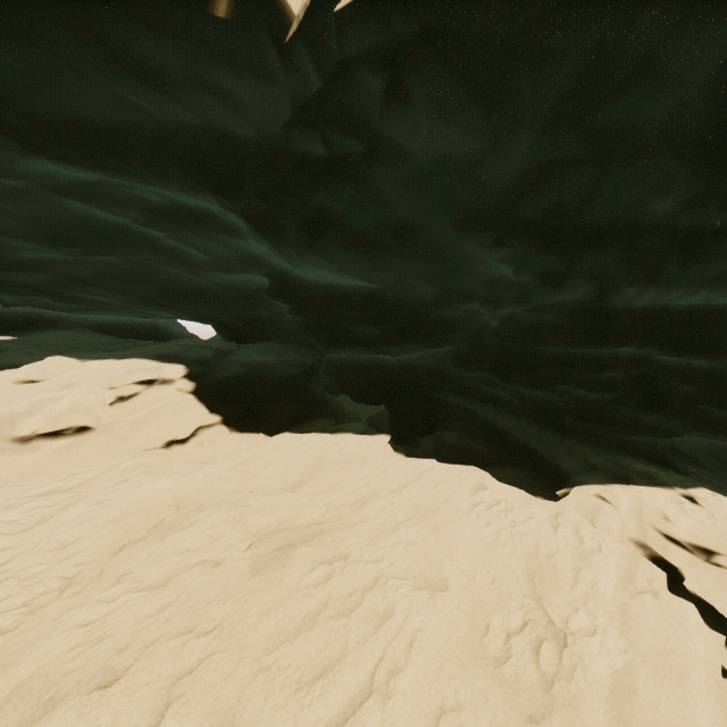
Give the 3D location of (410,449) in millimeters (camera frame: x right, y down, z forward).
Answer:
(1719, 3128, 13258)

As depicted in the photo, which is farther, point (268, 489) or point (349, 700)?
point (268, 489)

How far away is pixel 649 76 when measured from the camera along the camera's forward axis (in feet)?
14.3

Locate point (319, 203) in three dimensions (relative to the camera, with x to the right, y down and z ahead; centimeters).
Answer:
(-80, -292, 666)

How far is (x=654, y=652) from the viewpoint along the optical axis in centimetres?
286

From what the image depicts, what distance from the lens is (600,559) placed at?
3.79 m

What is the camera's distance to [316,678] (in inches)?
91.7

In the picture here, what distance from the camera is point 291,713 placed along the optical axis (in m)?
2.16

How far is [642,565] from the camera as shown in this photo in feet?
12.5

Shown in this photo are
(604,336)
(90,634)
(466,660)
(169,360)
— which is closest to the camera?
(466,660)

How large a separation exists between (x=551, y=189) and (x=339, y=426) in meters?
6.47

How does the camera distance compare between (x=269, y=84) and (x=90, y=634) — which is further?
(x=269, y=84)

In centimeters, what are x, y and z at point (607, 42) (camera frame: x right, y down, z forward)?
(279, -367, 416)

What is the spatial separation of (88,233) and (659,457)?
17.8 metres

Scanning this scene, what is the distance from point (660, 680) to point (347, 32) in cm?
700

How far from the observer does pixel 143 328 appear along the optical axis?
21.0 m

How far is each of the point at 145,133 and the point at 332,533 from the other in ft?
23.3

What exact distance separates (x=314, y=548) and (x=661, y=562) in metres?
6.96

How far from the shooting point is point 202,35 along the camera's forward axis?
4.88 meters

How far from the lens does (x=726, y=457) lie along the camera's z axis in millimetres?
11672

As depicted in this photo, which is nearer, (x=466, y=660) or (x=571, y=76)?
(x=466, y=660)

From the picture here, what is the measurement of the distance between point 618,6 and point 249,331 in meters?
13.6

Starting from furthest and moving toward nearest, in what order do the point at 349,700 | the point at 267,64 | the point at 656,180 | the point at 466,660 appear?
the point at 656,180, the point at 267,64, the point at 466,660, the point at 349,700
